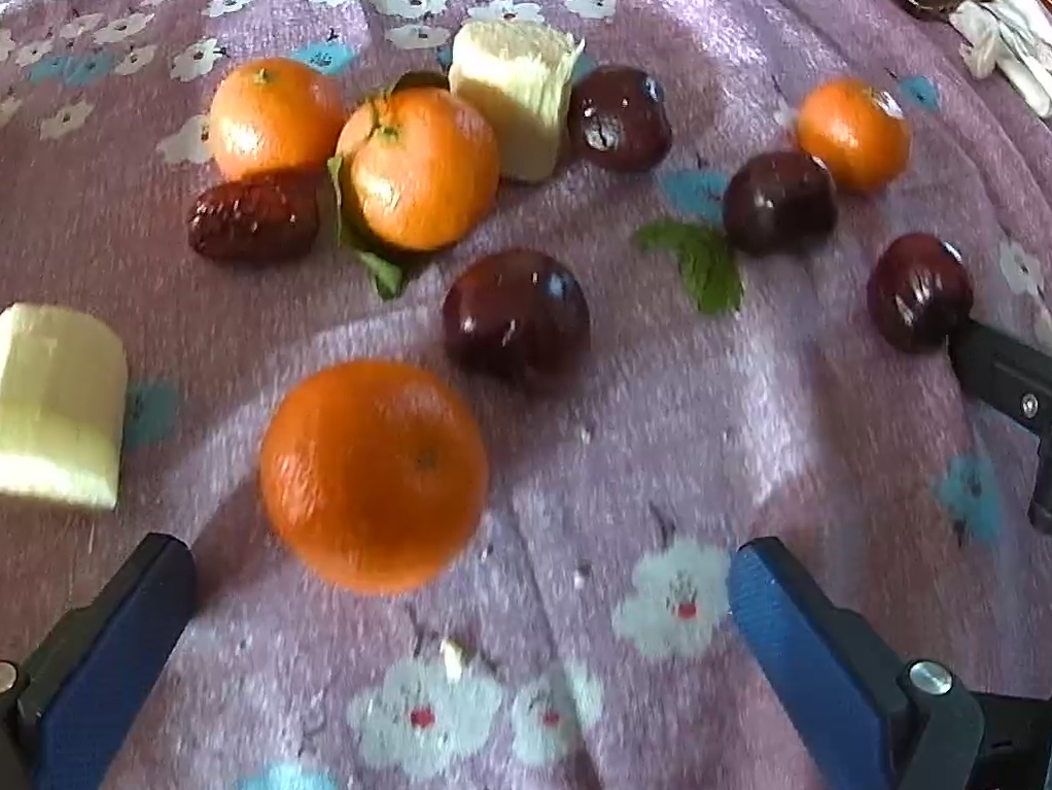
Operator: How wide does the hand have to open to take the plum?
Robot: 2.8 cm
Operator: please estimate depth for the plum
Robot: 11.4 cm
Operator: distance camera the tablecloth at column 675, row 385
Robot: 12.8 cm
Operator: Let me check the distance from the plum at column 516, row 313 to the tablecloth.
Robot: 4.0 cm
